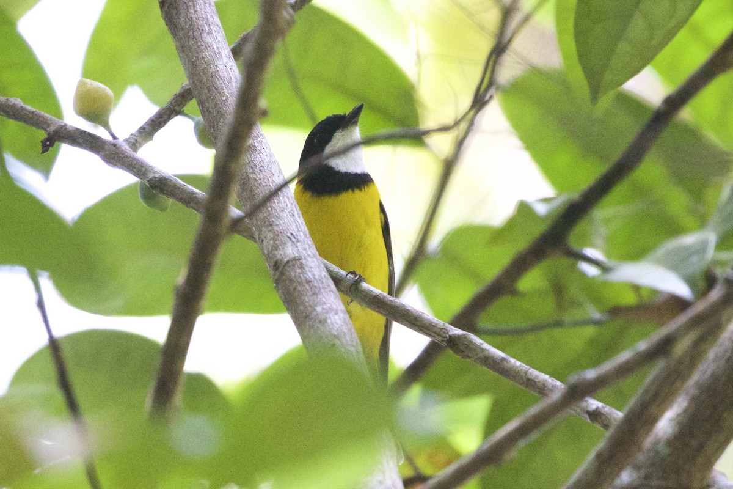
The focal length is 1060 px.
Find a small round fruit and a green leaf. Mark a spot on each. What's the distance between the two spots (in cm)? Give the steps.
Small round fruit: pixel (94, 102), depth ≈ 54.6 cm
Green leaf: pixel (154, 261), depth ≈ 53.5 cm
Offset across the image ≈ 8.8 cm
Depth offset = 54.6 - 53.5 = 1.1 cm
Total distance = √(offset across the image² + depth offset²) = √(8.8² + 1.1²) = 8.9 cm
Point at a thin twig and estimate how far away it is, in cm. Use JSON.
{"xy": [466, 345], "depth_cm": 48.9}
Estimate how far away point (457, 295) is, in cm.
70.7
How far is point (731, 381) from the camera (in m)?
0.402
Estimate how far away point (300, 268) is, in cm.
47.7
